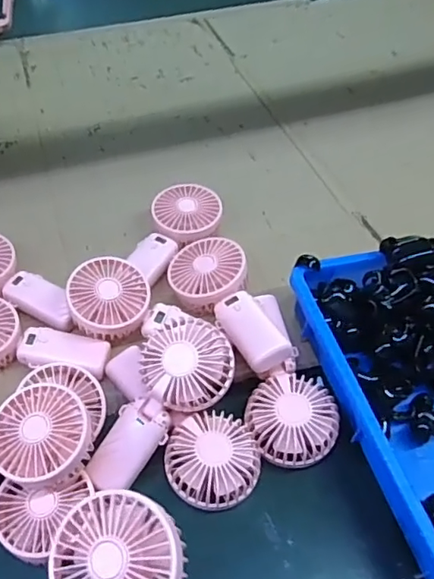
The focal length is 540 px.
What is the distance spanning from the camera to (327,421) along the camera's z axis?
516mm

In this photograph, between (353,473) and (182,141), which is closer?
(353,473)

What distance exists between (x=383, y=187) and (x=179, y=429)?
1.671ft

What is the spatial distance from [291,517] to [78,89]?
0.780 meters

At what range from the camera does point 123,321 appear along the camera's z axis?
21.44 inches

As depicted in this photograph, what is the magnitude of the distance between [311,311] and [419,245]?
132 millimetres

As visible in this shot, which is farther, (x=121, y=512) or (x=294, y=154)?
(x=294, y=154)

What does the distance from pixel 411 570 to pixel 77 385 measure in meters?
0.337

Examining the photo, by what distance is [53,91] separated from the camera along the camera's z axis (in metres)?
0.934

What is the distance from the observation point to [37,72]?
0.974 m

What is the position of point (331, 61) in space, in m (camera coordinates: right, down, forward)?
(0.195, -0.402, 1.042)

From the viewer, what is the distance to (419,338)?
0.568 m

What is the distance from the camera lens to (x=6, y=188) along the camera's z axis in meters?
0.746

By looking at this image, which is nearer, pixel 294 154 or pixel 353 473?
pixel 353 473

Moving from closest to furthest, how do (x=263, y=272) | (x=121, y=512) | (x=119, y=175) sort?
(x=121, y=512) < (x=263, y=272) < (x=119, y=175)

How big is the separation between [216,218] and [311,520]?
0.361 m

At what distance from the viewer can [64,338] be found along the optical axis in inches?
21.69

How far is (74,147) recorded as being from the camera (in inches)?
32.57

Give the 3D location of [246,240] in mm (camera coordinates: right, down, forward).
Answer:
(33, -61, 719)

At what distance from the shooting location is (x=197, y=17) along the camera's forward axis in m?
1.160

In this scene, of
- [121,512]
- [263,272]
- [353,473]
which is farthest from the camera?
[263,272]

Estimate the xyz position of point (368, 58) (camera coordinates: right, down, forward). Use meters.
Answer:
(0.261, -0.410, 1.058)

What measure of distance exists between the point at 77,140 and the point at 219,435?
21.78 inches
